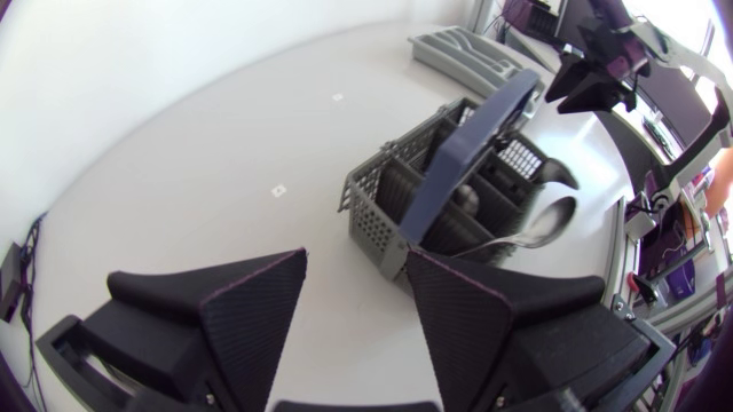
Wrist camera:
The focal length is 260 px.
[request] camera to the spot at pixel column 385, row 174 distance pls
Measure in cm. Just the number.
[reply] 25.7
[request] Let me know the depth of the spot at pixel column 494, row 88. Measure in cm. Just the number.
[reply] 48.3
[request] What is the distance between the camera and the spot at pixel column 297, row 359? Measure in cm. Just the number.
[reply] 22.7
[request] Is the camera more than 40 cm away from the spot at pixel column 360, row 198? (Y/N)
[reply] N
